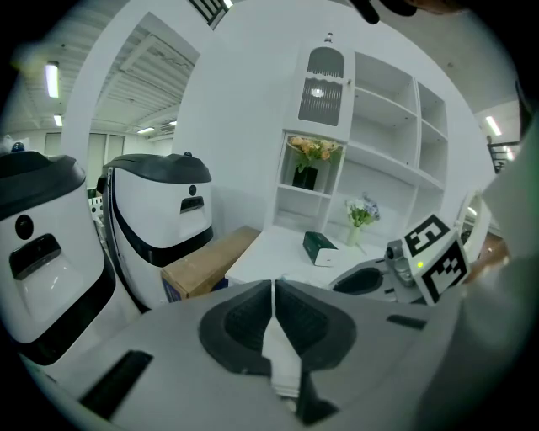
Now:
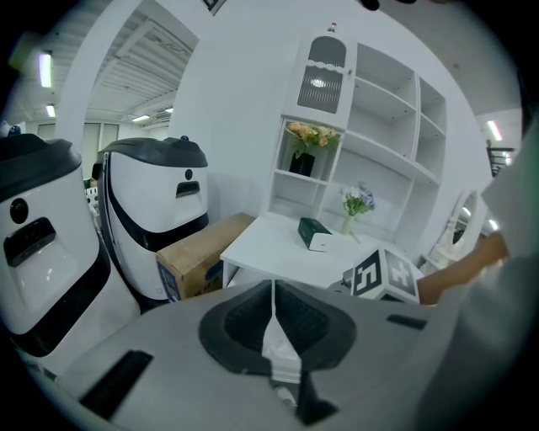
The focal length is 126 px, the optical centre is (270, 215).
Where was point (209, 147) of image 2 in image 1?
[212, 161]
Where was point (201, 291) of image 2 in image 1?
hidden
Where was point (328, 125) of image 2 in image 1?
[330, 138]
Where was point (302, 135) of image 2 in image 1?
[304, 150]
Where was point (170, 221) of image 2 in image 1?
[175, 236]
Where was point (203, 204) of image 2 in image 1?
[207, 218]
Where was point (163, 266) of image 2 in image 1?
[168, 283]
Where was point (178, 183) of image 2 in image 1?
[183, 199]
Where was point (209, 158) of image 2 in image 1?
[212, 173]
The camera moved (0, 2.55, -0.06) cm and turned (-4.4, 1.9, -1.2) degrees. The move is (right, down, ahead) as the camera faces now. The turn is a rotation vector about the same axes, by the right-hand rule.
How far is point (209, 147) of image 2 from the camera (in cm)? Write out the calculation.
Match in image 1: (212, 161)
Lens distortion: too large to triangulate
Depth: about 88.7 cm
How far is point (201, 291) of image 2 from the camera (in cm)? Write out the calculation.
Match in image 1: hidden, so can't triangulate
Depth: about 42.9 cm
